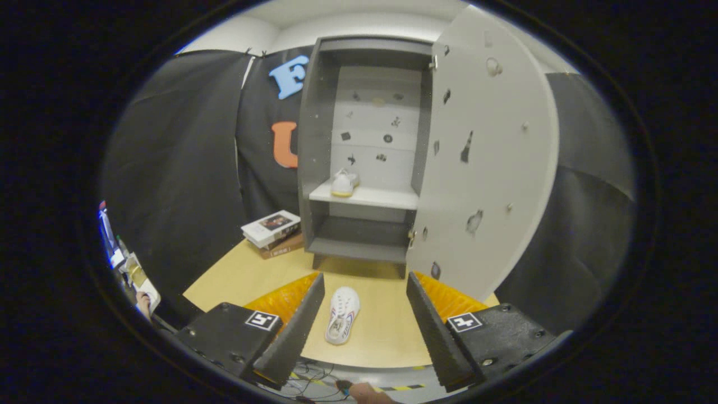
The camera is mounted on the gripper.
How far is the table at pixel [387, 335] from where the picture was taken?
The depth is 38.0 centimeters.
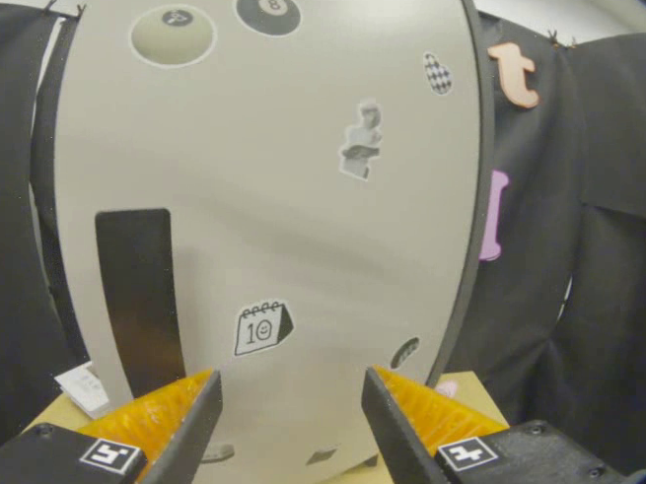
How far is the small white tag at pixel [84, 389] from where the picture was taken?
The depth is 46.5 centimeters.
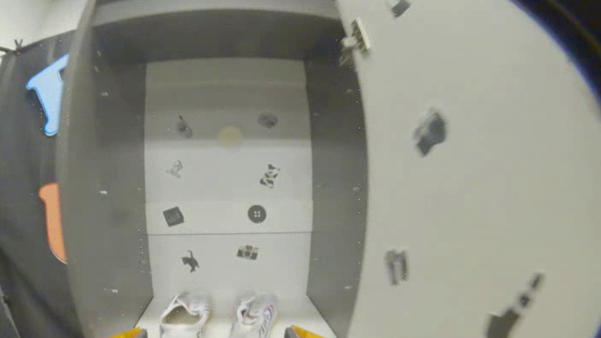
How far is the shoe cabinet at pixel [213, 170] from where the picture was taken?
The depth is 54.9 centimeters.
